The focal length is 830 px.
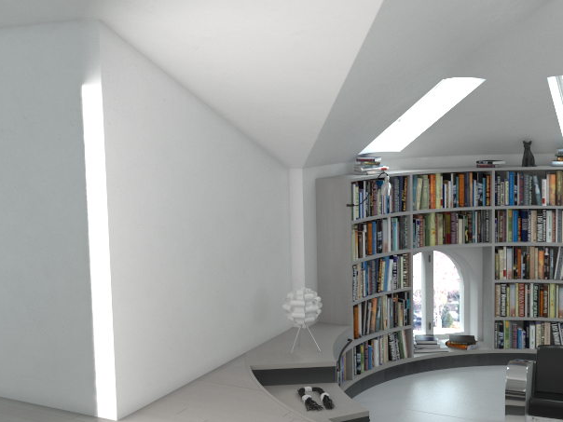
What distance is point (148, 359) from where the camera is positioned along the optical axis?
5.70 m

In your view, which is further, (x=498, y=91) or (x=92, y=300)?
(x=498, y=91)

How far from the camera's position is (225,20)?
4.86 meters

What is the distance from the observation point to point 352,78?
18.1 ft

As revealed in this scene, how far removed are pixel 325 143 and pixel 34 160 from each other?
2570 millimetres

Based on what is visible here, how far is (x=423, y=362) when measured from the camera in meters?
8.55

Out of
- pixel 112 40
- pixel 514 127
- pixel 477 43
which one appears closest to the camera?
pixel 112 40

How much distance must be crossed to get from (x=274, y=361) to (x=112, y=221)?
6.75 feet

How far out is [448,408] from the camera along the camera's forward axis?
7.53 metres

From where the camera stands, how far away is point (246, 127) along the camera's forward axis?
6.63 metres

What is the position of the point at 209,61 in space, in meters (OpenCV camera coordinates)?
(-0.48, -1.00, 5.49)

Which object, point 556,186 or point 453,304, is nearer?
point 556,186

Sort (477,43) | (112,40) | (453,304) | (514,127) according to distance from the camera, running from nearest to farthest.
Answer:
(112,40), (477,43), (514,127), (453,304)

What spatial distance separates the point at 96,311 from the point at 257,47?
2008 mm

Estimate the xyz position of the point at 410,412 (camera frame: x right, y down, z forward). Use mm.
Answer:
(1139, 1784, 7447)

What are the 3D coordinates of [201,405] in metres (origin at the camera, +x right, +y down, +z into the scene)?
(-0.55, 1.34, 5.68)

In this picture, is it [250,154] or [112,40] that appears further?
[250,154]

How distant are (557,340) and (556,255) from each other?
2.83 feet

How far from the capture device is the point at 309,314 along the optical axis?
685cm

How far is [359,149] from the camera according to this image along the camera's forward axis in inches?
313

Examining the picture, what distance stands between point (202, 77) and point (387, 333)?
3.63 metres

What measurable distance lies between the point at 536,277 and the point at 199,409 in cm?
443

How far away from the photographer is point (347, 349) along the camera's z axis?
25.1 ft
